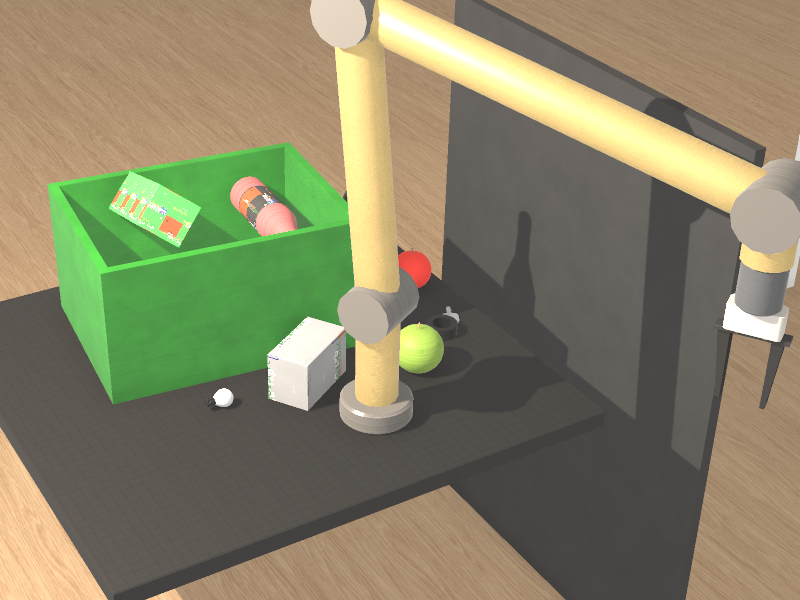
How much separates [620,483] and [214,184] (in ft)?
2.864

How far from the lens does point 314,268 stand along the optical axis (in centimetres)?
207.5

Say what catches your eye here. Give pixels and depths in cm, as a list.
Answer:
- bulb (220,398): 201.8 cm
- bottle (261,207): 218.1 cm

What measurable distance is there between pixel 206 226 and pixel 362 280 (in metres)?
0.496

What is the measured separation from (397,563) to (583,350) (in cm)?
64.4

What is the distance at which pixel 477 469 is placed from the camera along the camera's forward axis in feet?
6.424

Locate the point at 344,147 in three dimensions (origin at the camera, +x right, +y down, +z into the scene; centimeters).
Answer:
(-7.2, -19.8, 180.9)

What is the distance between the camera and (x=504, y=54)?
1652 mm

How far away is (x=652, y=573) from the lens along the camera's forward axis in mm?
2429

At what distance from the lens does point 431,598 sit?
2696 mm

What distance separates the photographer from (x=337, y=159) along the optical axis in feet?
14.312

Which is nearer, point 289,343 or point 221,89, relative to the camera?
point 289,343

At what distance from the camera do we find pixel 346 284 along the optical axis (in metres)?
2.116

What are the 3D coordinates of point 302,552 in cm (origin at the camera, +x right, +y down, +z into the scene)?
(-19.6, 50.6, 279.9)

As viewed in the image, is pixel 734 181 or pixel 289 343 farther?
pixel 289 343

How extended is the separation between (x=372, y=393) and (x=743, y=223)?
24.90 inches

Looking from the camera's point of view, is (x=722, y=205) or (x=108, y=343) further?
(x=108, y=343)

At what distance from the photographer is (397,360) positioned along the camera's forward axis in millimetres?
1968
